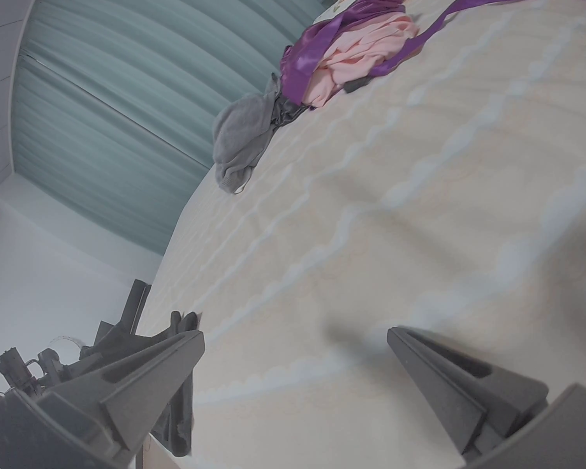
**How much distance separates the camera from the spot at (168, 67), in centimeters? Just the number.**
103.3

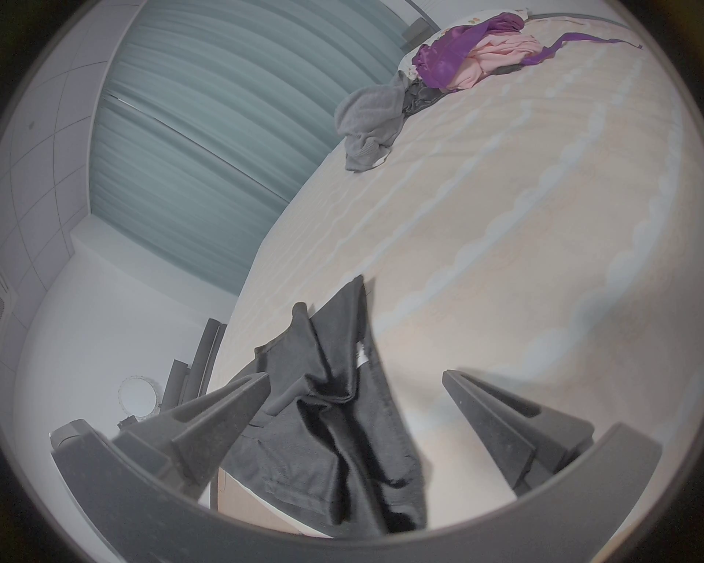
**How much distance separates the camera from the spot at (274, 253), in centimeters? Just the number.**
68.7

